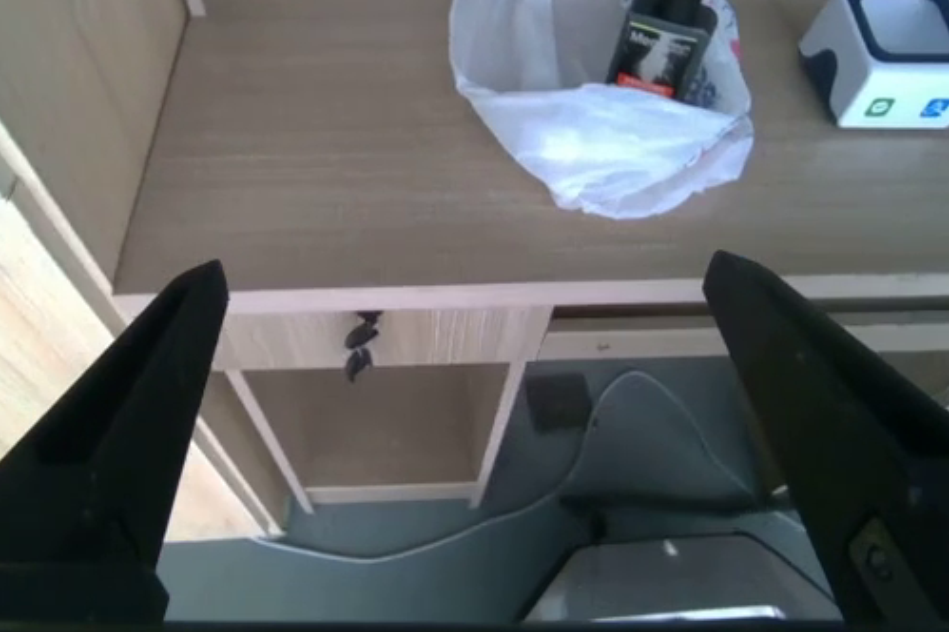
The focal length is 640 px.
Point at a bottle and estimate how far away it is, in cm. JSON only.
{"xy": [668, 19], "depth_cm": 43.9}
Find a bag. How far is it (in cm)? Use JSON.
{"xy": [622, 149], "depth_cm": 42.9}
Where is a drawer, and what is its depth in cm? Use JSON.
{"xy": [428, 337], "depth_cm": 52.0}
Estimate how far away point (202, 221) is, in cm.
46.5
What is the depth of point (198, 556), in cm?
101.3
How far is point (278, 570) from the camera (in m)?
1.002
